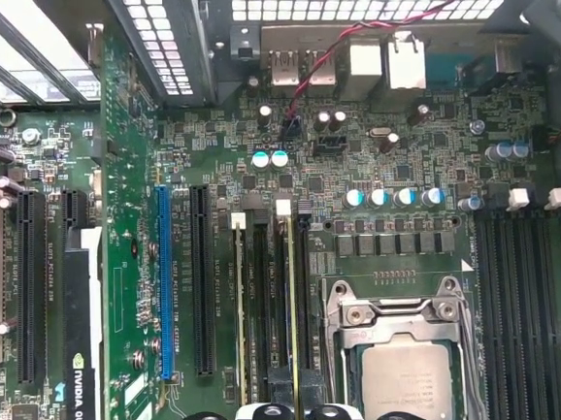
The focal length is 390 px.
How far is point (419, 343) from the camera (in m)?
0.186
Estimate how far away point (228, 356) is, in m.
0.188
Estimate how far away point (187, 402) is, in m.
0.185
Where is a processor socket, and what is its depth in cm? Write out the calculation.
Position in the image: (411, 359)
Edge pixels: (362, 380), (451, 380)
Apparent span = 451 − 362 = 89 px
True span ≈ 4.4 cm
Depth = focal length × true span ÷ apparent span = 390 × 4.4 ÷ 89 = 19.3 cm
